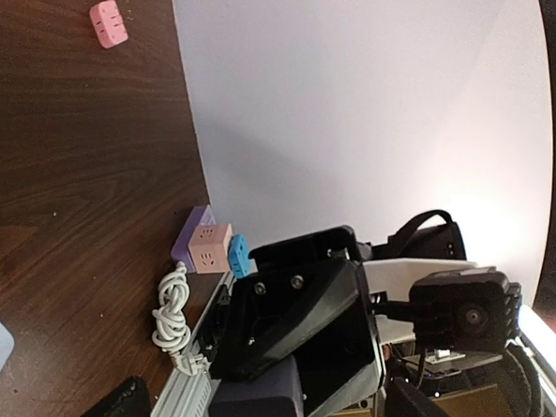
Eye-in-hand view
Were the pink plug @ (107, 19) dragged directly away from the gripper, would it drift right or left in this view? Answer: Left.
After mirroring the image left-to-right, is the pink plug on the left or right side? Answer: Right.
